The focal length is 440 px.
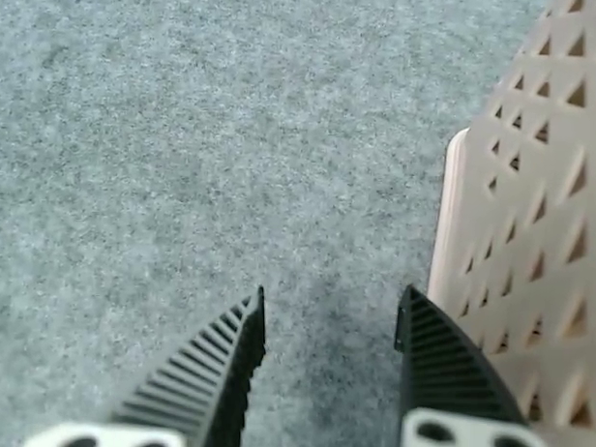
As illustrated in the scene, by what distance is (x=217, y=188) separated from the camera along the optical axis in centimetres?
17.9

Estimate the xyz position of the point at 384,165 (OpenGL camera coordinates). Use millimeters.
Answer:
(36, 24, -185)

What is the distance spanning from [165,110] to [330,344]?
0.385 feet

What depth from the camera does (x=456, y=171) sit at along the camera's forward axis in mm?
175

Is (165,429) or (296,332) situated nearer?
(165,429)

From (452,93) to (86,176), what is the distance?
6.27 inches

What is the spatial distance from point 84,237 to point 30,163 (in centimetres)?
3.9

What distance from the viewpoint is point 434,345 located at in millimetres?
99

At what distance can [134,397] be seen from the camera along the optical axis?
0.277ft

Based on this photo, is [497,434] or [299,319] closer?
[497,434]

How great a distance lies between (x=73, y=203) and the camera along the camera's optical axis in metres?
0.174

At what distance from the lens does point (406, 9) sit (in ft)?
0.669

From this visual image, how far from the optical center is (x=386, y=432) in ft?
0.523

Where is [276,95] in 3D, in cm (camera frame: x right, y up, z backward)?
(-1.0, 5.6, -19.2)

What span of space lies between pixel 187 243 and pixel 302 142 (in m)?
0.064

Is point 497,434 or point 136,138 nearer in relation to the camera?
point 497,434

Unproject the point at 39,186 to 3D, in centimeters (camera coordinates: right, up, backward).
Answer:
(-10.3, 1.5, -17.4)

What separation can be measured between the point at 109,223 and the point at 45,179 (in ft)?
0.104

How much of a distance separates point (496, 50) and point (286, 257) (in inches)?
5.30

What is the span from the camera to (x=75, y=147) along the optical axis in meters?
0.179

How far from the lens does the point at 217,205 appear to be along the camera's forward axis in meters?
0.177
